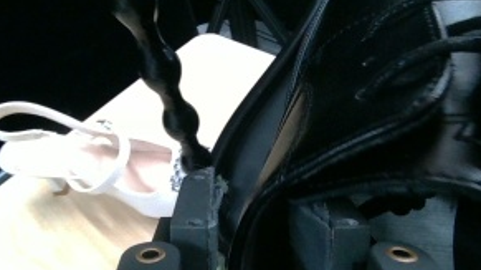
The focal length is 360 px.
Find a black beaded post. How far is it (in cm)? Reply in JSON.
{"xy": [161, 72], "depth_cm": 13.2}
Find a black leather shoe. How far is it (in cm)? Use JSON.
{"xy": [455, 103], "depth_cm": 7.6}
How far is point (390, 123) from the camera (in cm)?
7.4
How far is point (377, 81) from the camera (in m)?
0.084
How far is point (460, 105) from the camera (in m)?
0.075
